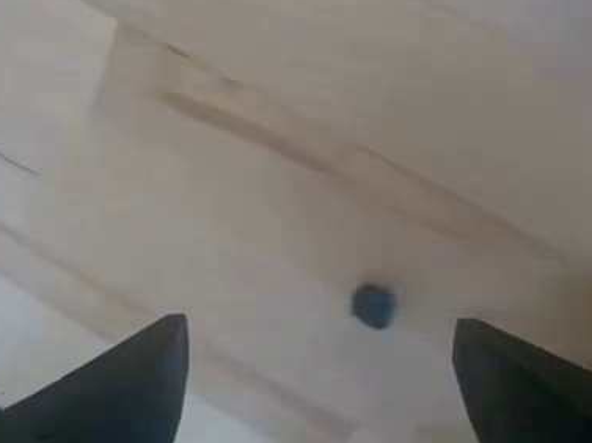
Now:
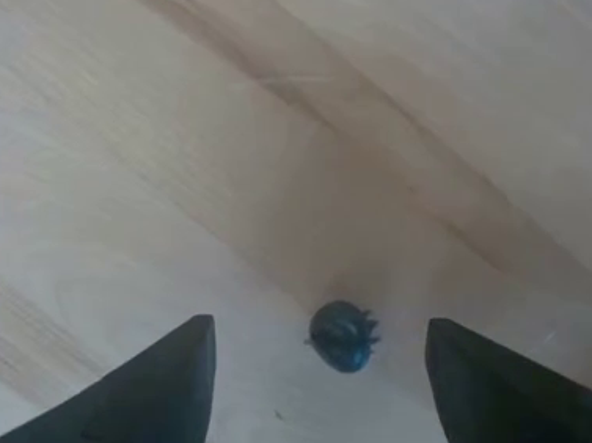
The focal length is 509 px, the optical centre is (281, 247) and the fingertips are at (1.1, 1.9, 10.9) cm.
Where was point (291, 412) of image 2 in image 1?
[347, 363]
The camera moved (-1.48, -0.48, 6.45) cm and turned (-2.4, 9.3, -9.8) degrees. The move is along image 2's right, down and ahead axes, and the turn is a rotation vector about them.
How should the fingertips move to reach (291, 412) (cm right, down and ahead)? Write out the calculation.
Match in image 1: (347, 363)
Lens distortion: small
With the camera's turn undone = (347, 363) rotated by (2.4, -9.3, 9.8) degrees = (246, 343)
Parallax in y = 343 - 412 = -69 px
Pixels from centre = 343 - 247 = 96 px
Depth = (focal length * move down - pixels from centre * move ahead) / parallax = (509 * (-0.48) - 96 * 6.45) / (-69) = (-244.32 - 619.2) / (-69) = -863.52 / (-69) = 12.5 cm
Right of the camera = (x - centre x) * depth / focal length = (291 - 281) * 12.5 / 509 = 0.2 cm
Down from the camera = (y - centre y) * depth / focal length = (412 - 247) * 12.5 / 509 = 4.1 cm
From the fingertips = (right, down, depth) - fingertips = (0.2, 4.1, 12.5) - (1.1, 1.9, 10.9) = (-0.9, 2.2, 1.6) cm
Would closing now pinch that exact spot? no
